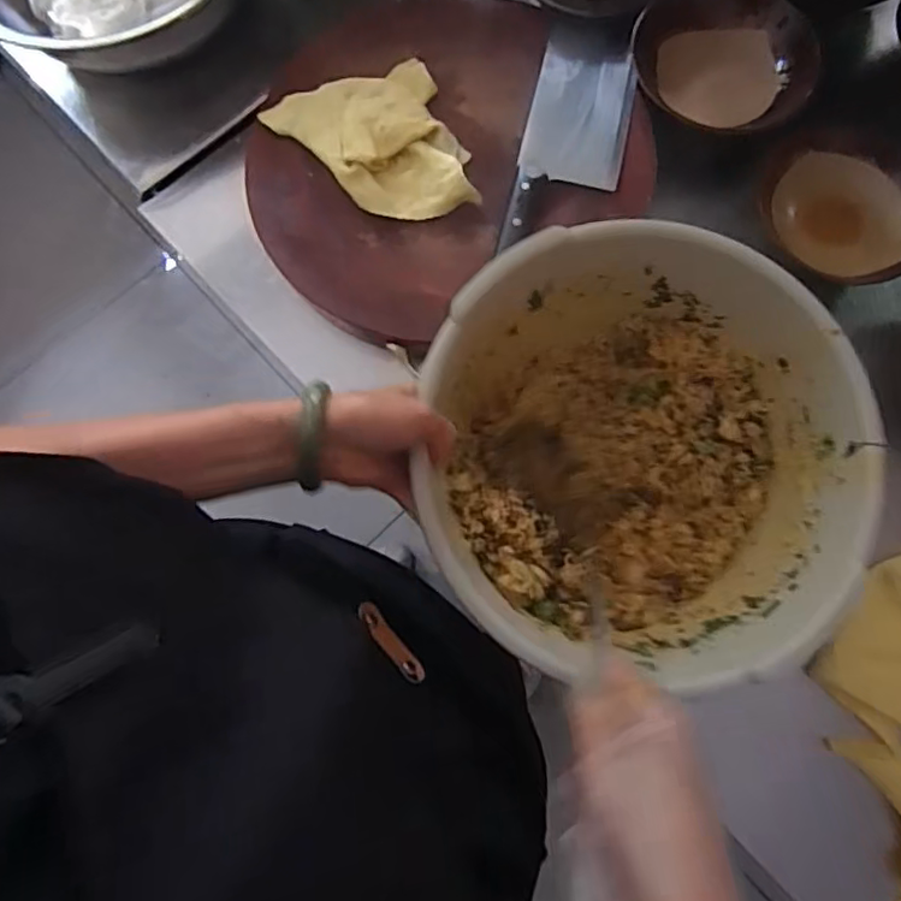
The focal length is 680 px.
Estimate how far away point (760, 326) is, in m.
0.45
